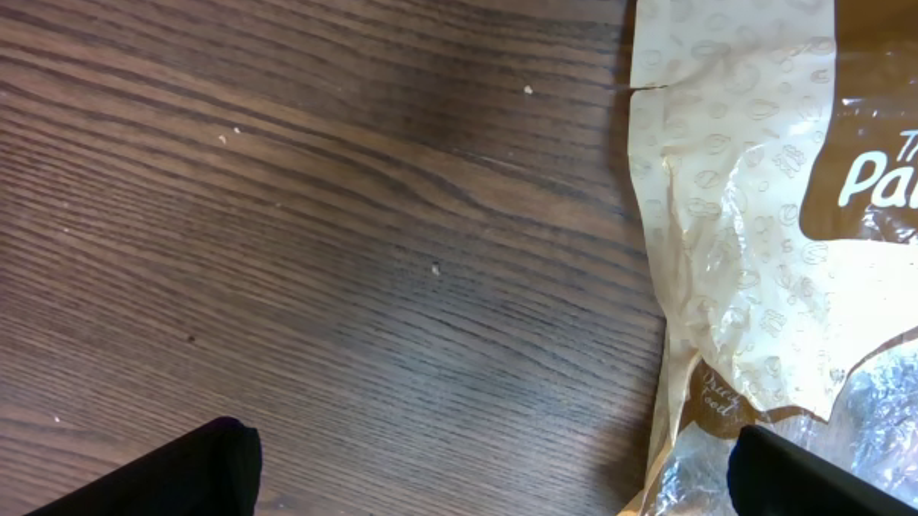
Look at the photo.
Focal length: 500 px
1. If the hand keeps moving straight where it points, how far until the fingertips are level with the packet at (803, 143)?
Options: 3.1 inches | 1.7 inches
1.7 inches
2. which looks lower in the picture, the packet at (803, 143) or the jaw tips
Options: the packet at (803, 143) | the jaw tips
the jaw tips
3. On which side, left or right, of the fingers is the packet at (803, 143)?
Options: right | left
right
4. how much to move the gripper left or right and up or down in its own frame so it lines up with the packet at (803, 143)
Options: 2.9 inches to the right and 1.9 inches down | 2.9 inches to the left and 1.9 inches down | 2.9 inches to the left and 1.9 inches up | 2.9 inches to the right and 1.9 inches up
2.9 inches to the right and 1.9 inches up
